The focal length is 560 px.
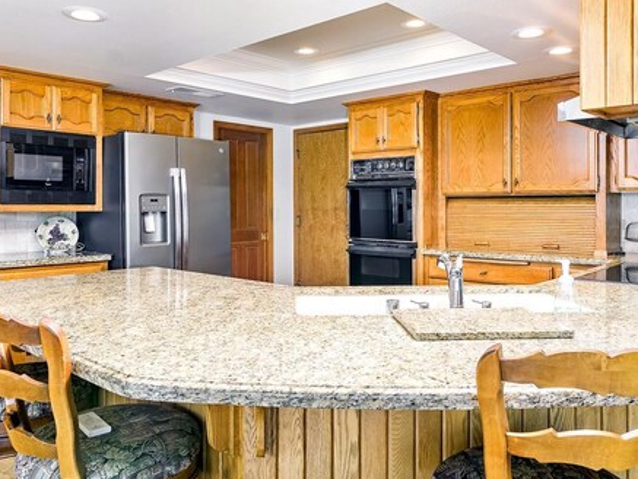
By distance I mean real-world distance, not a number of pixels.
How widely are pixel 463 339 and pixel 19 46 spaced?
2947mm

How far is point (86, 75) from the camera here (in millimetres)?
3740

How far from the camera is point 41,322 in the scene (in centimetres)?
107

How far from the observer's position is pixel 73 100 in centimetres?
388

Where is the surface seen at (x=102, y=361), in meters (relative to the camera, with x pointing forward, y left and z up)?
(1.18, 0.46, -0.26)

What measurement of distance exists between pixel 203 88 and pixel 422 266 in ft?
7.07

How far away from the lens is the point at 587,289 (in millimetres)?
2264

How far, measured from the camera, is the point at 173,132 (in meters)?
4.69

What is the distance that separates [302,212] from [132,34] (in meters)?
3.28

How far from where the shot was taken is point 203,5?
2522 millimetres

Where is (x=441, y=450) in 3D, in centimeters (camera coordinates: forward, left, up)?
(142, -30, -52)

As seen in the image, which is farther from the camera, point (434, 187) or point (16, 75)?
point (434, 187)

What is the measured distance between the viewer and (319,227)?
19.2 ft

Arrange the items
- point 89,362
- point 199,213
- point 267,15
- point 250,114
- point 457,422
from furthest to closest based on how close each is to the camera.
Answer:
point 250,114
point 199,213
point 267,15
point 457,422
point 89,362

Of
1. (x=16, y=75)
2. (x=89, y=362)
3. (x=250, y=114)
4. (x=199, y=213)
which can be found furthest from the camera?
(x=250, y=114)

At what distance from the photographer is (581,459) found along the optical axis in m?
0.93

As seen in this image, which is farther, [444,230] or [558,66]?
[444,230]

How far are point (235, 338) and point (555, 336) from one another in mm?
767

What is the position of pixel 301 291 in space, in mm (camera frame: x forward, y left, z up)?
(2193, 70, -202)

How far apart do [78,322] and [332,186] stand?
429 centimetres

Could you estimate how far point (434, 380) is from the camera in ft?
3.46

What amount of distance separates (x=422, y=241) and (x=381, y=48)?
4.91 ft

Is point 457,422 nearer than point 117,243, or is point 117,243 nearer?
point 457,422
